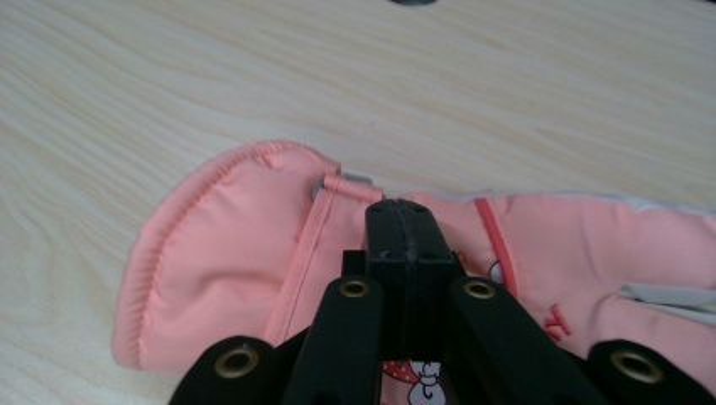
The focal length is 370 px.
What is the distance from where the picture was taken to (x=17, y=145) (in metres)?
0.19

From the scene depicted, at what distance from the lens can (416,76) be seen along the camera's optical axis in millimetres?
210

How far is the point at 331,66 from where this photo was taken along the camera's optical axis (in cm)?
21.6

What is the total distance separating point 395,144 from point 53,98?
0.20m

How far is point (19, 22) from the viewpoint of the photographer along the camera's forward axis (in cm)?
24.3

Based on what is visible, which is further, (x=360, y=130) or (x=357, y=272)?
(x=360, y=130)

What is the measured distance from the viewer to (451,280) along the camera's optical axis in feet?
0.26

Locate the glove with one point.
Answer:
(237, 245)

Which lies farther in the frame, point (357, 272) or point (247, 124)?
point (247, 124)

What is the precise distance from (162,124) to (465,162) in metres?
0.16

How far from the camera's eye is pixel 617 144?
183 mm

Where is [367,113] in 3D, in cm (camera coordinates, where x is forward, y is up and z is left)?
(19.7, 4.8, -0.6)

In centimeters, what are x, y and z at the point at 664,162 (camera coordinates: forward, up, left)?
(17.7, 2.0, -15.0)

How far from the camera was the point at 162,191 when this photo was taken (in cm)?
17.7

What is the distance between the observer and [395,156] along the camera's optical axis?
0.18 m

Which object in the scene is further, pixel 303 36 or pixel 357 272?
pixel 303 36

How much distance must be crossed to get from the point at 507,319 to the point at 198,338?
0.10 metres
